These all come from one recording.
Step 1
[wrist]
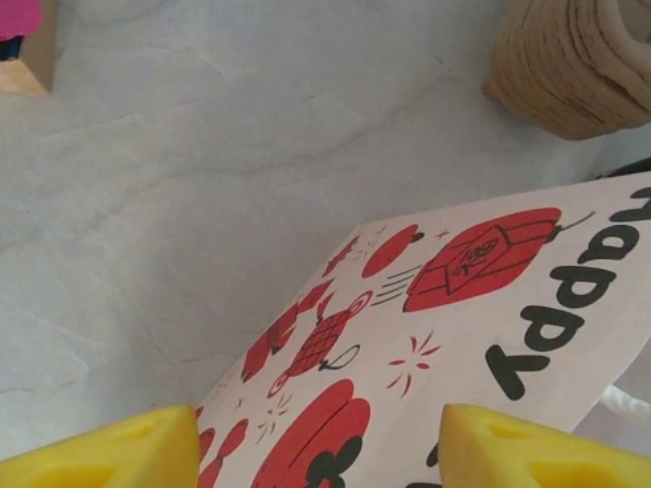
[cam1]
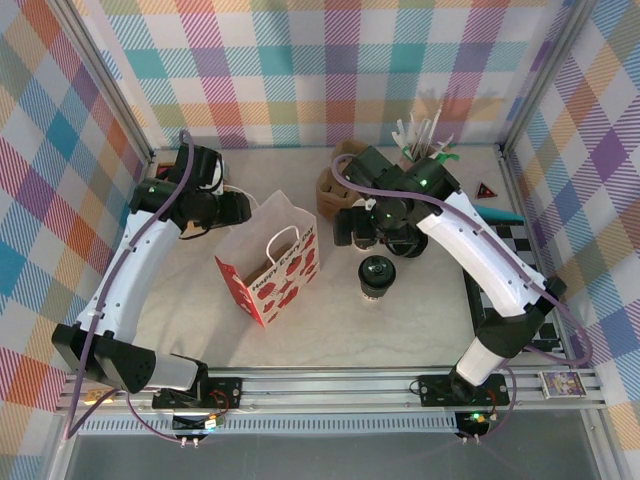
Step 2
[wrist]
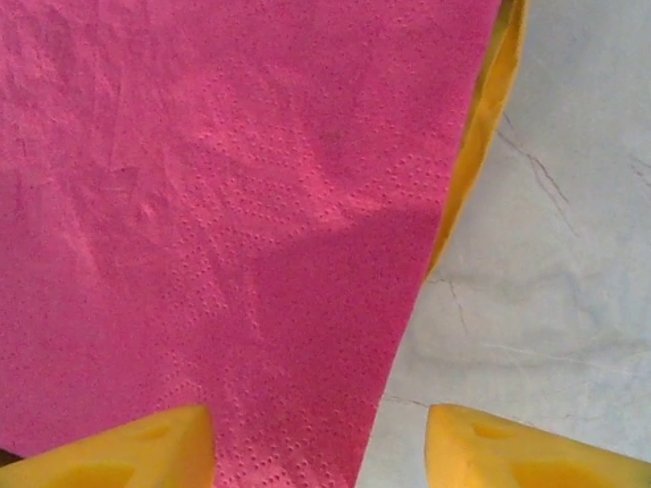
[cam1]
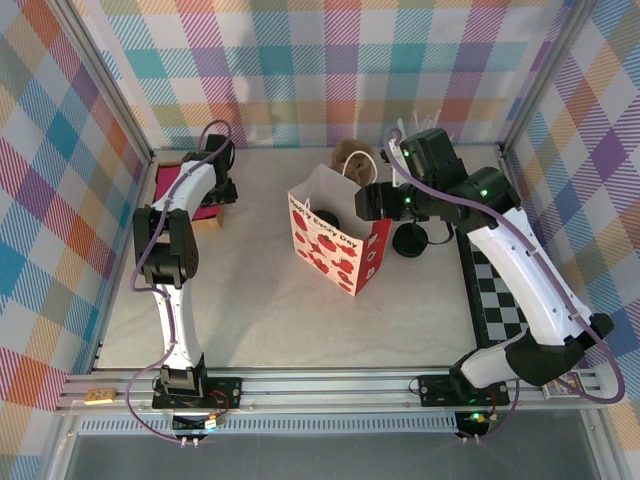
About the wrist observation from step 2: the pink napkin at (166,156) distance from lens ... 110 millimeters
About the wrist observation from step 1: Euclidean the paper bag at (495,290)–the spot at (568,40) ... 202 millimeters
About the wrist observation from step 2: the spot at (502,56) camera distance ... 108 millimeters
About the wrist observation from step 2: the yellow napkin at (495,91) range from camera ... 110 millimeters
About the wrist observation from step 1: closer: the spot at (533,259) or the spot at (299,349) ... the spot at (533,259)
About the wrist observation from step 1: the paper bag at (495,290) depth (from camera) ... 146 millimeters
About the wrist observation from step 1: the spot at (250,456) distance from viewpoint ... 185 millimeters
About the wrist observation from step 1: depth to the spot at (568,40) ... 282 millimeters
